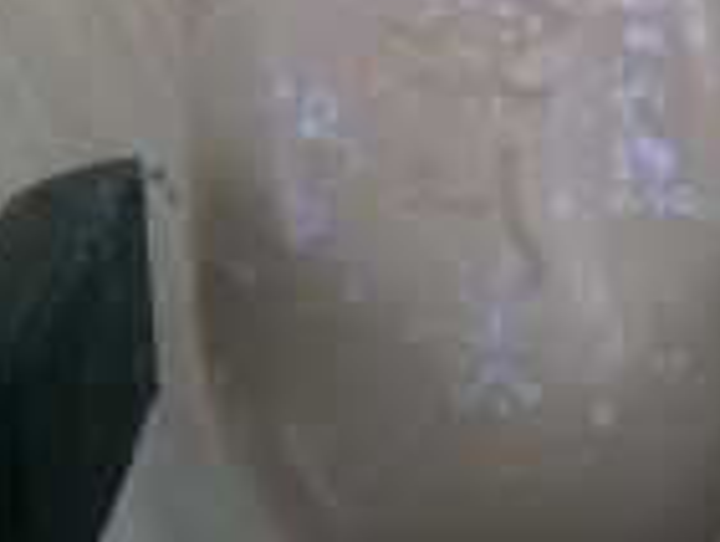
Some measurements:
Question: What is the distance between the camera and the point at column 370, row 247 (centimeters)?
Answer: 9.9 centimeters

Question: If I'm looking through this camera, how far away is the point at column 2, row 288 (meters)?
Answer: 0.075 meters

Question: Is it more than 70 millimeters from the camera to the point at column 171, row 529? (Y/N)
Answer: Y

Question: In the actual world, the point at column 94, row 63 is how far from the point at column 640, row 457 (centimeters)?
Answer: 7.8 centimeters

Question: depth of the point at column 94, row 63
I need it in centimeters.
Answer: 13.3 centimeters

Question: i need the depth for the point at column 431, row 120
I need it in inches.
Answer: 3.3 inches

